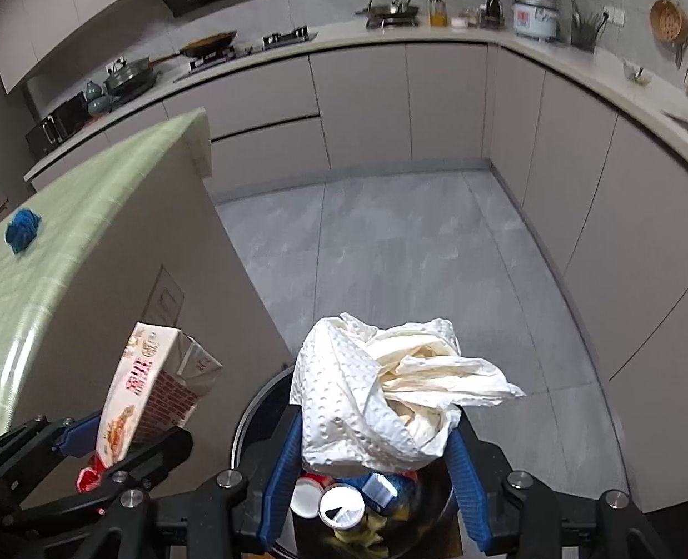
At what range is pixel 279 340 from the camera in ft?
3.200

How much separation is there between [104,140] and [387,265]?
5.661ft

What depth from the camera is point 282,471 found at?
0.254 feet

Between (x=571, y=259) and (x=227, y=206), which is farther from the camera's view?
(x=227, y=206)

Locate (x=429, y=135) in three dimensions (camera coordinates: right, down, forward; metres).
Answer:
(0.414, -0.741, 1.597)

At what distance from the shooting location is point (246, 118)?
1524 mm

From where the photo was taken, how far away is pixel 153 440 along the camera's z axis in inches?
4.86

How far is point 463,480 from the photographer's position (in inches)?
2.97

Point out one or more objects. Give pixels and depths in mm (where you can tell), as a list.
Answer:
- round black trash bin [258,415]: 337 mm
- crumpled paper towel wad [385,387]: 104 mm
- blue cloth ball [21,230]

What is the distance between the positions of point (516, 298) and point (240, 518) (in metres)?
1.275

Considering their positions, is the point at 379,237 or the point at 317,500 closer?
the point at 317,500

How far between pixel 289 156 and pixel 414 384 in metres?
1.768

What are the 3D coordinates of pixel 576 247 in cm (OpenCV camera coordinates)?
(76.7, -13.2, 95.1)

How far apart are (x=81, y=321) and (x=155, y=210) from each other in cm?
21.6

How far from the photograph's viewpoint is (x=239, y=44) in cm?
163.5

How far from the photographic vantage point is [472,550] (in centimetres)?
63.7

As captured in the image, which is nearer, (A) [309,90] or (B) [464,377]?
(B) [464,377]

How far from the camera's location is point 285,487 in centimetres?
7.8
